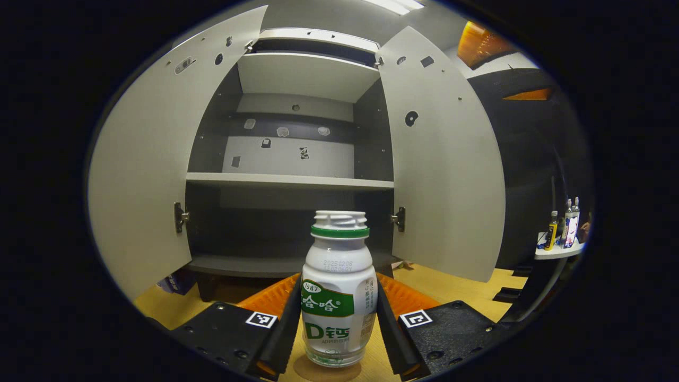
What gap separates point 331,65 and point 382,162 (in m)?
0.414

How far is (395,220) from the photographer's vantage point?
0.373 m

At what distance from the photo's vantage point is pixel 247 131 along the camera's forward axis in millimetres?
524

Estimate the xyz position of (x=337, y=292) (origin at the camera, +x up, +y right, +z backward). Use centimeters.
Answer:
(-6.6, -0.1, -8.5)

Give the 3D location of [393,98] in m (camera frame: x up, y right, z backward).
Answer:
(0.297, 0.151, -0.376)

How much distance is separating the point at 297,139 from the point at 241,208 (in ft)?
1.138

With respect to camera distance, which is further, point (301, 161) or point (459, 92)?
point (301, 161)

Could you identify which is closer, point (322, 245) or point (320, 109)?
point (322, 245)

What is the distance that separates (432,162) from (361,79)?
460 mm

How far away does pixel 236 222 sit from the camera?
0.506 meters

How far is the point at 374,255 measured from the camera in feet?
1.279

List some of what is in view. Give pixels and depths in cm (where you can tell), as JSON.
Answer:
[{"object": "round brown coaster", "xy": [350, 371]}, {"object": "wooden table", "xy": [450, 286], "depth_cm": 36.0}, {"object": "small white side shelf", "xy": [561, 251]}, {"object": "white bottle", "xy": [339, 312], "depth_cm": 8.3}, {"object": "cabinet", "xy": [289, 181], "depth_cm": 31.2}]

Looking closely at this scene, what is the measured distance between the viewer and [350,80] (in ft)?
1.610

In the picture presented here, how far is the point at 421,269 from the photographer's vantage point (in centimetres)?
52.6

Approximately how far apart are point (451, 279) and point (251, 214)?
724 mm

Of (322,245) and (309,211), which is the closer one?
(322,245)

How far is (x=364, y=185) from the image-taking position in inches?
14.33

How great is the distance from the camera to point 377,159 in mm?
492
